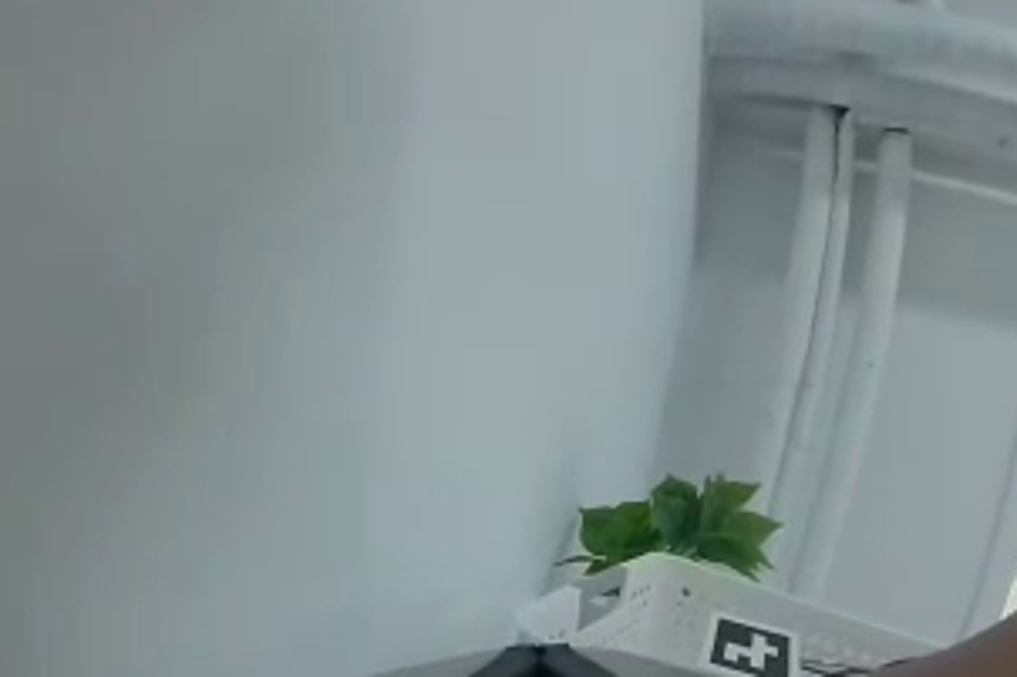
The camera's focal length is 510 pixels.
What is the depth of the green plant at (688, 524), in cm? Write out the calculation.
Real span ~ 27.7 cm
Endpoints: (582, 520), (777, 528)
Span in the image = sqrt((777 - 582)**2 + (528 - 520)**2) = 195 px
Distance = focal length * real span / span in the image = 510 * 27.7 / 195 = 72.4 cm
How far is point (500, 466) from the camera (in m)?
0.473
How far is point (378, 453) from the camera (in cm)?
30.2
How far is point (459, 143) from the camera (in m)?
0.308
